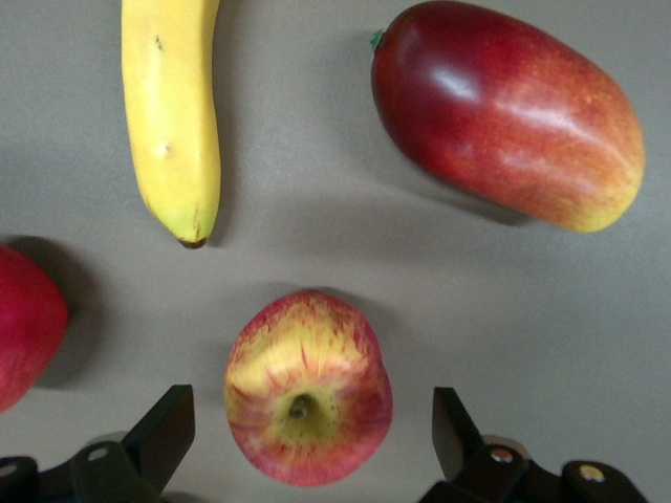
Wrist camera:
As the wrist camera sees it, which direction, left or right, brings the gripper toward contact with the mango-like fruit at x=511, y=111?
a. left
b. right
b.
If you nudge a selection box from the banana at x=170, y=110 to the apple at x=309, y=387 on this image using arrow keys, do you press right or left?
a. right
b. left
a.
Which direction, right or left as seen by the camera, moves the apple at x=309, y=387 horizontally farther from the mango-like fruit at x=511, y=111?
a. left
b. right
a.
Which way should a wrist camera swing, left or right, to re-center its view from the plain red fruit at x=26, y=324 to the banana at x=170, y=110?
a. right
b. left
a.
